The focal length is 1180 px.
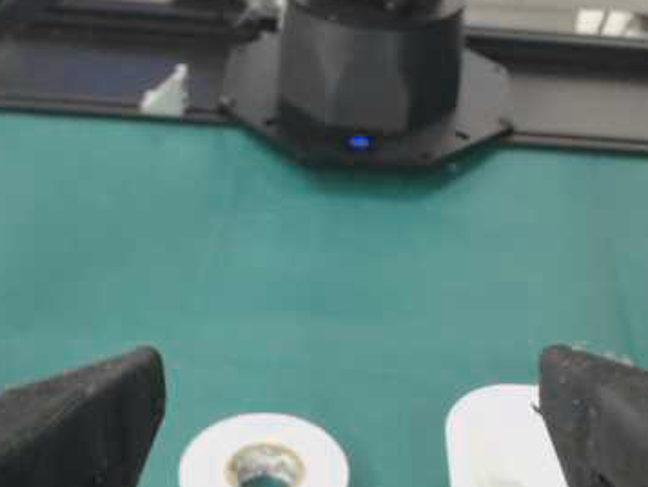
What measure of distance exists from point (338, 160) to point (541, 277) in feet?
0.493

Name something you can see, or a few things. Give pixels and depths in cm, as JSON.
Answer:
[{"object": "white tape", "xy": [262, 486], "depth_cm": 52.8}]

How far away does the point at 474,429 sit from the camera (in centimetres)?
51.3

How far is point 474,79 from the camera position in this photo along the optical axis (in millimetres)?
833

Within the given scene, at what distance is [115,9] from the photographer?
36.08 inches

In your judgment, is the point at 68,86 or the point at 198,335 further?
the point at 68,86

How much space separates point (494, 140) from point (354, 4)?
0.418 feet

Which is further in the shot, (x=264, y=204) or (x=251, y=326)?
(x=264, y=204)

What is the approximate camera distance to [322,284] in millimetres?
660

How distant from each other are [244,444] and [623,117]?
0.441 metres

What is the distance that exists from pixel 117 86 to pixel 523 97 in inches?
11.43

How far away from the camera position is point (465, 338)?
0.626 metres

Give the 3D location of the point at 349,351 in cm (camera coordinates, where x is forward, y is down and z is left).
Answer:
(61.2, 5.6, -1.3)

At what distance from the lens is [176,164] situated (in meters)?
0.757

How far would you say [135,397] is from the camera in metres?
0.140

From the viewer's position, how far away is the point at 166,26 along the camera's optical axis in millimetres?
916

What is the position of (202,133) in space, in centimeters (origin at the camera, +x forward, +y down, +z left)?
(79.2, -7.3, 8.0)

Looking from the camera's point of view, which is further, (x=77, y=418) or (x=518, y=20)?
(x=518, y=20)
